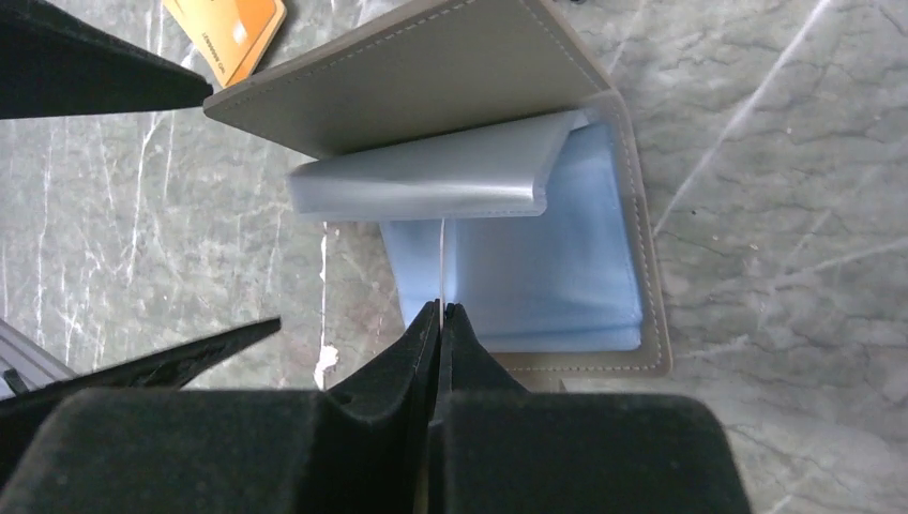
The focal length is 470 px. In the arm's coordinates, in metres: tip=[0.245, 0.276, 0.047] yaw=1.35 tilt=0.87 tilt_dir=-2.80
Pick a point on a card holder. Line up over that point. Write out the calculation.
Card holder: pixel (428, 75)
Where the gripper would land: (481, 297)
Offset right in the picture ≈ 0.011 m (measured in the arm's xy plane; from this camera angle, the point appears left of the landing spot)
Offset up in the picture ≈ 0.068 m
Picture right, in the arm's axes = (cos(yaw), sin(yaw)) = (cos(1.35), sin(1.35)) = (0.219, 0.976)
Picture up, in the arm's axes = (-sin(yaw), cos(yaw)) = (-0.976, 0.219)
Move = offset right × picture right + offset up × picture up = 0.011 × (0.219, 0.976) + 0.068 × (-0.976, 0.219) = (-0.064, 0.026) m
New position = tip + move = (0.245, 0.276) + (-0.064, 0.026) = (0.181, 0.302) m
Distance to move = √((-0.064)² + 0.026²) = 0.069 m
Already lined up (within 0.02 m)? 0.069 ≥ 0.02, so no
